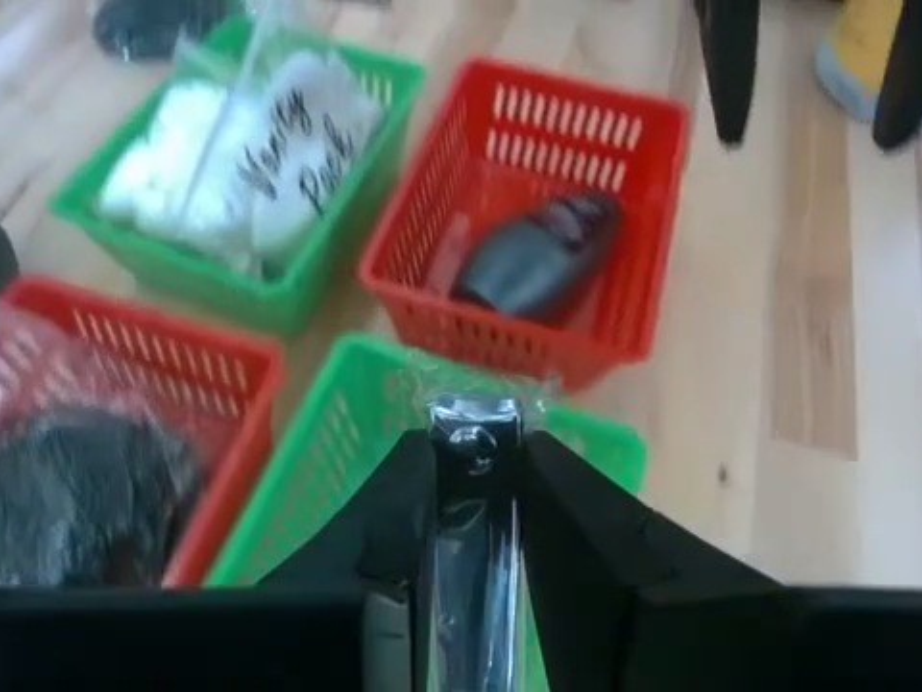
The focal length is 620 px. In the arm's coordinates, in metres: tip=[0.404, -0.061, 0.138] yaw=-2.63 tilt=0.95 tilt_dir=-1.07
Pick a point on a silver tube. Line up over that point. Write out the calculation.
Silver tube: at (469, 462)
Going straight down, the gripper lands at: (484, 460)
Offset right in the image ≈ -0.004 m
Offset up in the image ≈ -0.007 m
Image right, in the arm's axes = (cos(yaw), sin(yaw)) = (cos(-2.63), sin(-2.63)) = (-0.872, -0.490)
Image up, in the arm's axes = (-sin(yaw), cos(yaw)) = (0.490, -0.872)
Move = offset right · image right + offset up · image up = -0.004 · (-0.872, -0.490) + (-0.007) · (0.490, -0.872) = (0.000, 0.008) m
Target = tip + move = (0.404, -0.061) + (0.000, 0.008) = (0.404, -0.053) m
Length of the move = √(0.000² + 0.008²) = 0.008 m
Lined up before moving (within 0.02 m)? 0.008 < 0.02, so yes
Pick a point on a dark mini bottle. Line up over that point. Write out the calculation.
Dark mini bottle: at (534, 254)
Going straight down, the gripper lands at: (484, 460)
Offset right in the image ≈ 0.037 m
Offset up in the image ≈ 0.136 m
Image right, in the arm's axes = (cos(yaw), sin(yaw)) = (cos(-2.63), sin(-2.63)) = (-0.872, -0.490)
Image up, in the arm's axes = (-sin(yaw), cos(yaw)) = (0.490, -0.872)
Move = offset right · image right + offset up · image up = 0.037 · (-0.872, -0.490) + 0.136 · (0.490, -0.872) = (0.034, -0.137) m
Target = tip + move = (0.404, -0.061) + (0.034, -0.137) = (0.438, -0.198) m
Length of the move = √(0.034² + (-0.137)²) = 0.141 m
Lined up before moving (within 0.02 m)? 0.141 ≥ 0.02, so no
